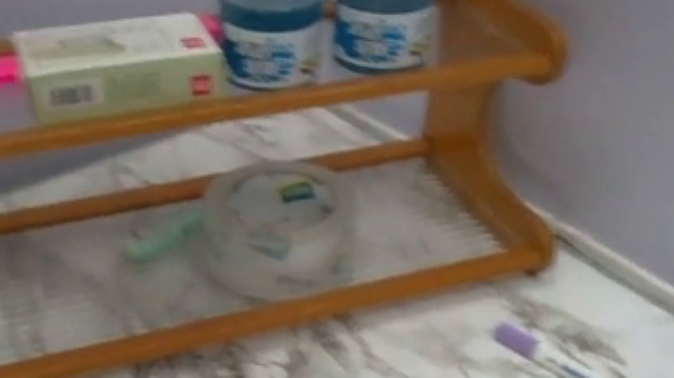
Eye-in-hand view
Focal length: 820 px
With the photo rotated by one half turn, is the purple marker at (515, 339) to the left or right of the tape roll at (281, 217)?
left
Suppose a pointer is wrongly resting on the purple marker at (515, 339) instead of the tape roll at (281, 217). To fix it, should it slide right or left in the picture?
left
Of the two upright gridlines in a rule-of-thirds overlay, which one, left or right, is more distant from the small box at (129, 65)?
right
